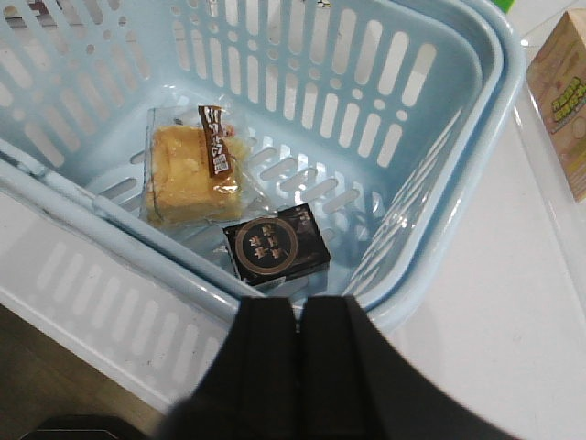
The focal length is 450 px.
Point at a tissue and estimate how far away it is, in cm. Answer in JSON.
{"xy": [276, 246], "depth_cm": 35.2}
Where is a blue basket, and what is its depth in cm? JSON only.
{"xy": [458, 221], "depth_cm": 19.9}
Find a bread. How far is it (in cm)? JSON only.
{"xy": [190, 175], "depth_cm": 35.7}
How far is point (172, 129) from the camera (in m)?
0.37
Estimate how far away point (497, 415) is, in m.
0.34
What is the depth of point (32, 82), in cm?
32.4
